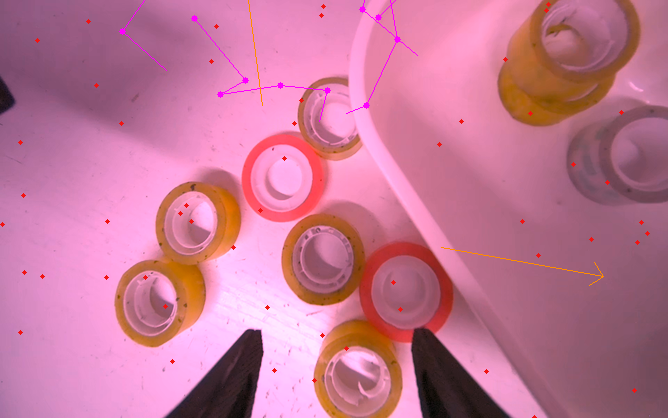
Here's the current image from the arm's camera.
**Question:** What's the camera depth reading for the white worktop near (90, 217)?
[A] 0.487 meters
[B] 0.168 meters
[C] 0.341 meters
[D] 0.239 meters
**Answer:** [B]

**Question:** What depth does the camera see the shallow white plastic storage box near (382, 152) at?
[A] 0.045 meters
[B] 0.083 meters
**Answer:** [B]

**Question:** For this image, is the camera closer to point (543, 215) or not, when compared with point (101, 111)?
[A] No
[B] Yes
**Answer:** [B]

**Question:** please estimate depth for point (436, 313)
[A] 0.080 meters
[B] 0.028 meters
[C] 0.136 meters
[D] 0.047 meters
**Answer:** [C]

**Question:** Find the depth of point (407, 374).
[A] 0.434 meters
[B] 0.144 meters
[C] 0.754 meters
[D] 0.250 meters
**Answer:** [B]

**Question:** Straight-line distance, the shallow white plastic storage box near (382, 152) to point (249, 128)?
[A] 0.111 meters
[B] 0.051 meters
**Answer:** [A]

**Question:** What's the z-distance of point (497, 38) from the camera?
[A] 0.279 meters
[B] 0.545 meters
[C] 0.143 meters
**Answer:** [C]

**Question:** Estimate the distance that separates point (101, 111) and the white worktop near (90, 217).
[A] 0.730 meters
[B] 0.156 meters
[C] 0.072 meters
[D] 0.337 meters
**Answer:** [C]

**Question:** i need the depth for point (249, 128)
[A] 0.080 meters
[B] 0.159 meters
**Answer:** [B]

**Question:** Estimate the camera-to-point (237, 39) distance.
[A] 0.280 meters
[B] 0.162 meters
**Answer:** [B]

